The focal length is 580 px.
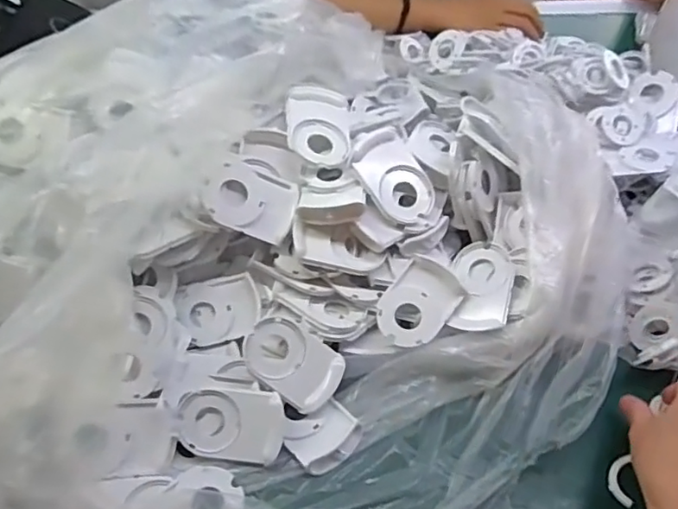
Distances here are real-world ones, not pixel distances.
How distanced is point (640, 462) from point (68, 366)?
0.427 metres

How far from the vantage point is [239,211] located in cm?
51.4

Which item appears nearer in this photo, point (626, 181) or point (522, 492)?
point (522, 492)

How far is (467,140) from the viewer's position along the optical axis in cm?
55.0

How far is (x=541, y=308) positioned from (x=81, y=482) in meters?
0.382

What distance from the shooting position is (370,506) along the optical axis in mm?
423

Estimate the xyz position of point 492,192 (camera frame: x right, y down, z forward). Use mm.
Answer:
(148, -57, 563)

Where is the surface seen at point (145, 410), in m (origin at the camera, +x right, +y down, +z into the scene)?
(-0.149, 0.122, 0.439)

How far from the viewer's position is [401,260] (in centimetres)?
52.8

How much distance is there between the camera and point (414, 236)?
0.528 m

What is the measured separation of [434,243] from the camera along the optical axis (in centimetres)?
54.4

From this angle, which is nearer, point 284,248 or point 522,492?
point 522,492

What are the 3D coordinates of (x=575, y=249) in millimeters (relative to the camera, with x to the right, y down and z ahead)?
(204, -3, 495)

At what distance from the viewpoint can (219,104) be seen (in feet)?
1.765

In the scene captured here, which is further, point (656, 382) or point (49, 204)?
point (656, 382)

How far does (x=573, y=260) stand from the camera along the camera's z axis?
0.491m

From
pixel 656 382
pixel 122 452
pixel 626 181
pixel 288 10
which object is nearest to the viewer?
pixel 122 452

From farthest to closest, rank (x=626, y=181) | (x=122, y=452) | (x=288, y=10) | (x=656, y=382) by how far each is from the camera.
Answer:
(x=288, y=10), (x=626, y=181), (x=656, y=382), (x=122, y=452)

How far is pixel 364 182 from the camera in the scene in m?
0.522

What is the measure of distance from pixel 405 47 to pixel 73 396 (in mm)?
614

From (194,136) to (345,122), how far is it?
0.142 meters
